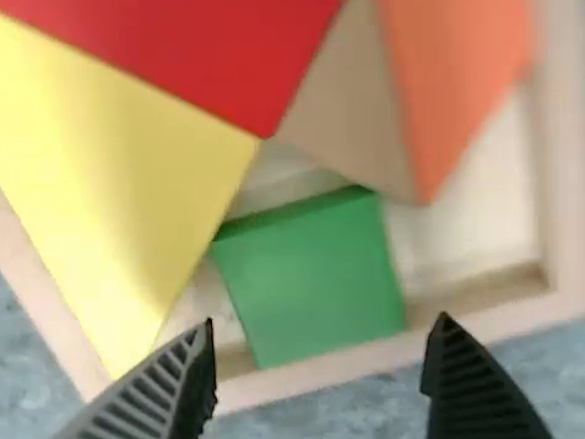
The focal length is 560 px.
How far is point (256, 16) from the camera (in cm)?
8.5
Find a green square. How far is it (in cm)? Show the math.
Location: (304, 266)
Edge pixels: (232, 298), (387, 256)
Size in the image = √((387 - 232)² + (298 - 256)²) = 161 px
True size ≈ 3.2 cm
Depth = focal length × true size / size in the image = 560 × 3.2 / 161 = 11.1 cm
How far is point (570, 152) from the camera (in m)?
0.100
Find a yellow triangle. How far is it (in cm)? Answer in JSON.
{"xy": [119, 175], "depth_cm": 9.3}
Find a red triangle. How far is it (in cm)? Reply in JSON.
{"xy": [225, 37], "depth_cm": 8.6}
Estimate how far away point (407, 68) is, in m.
0.089
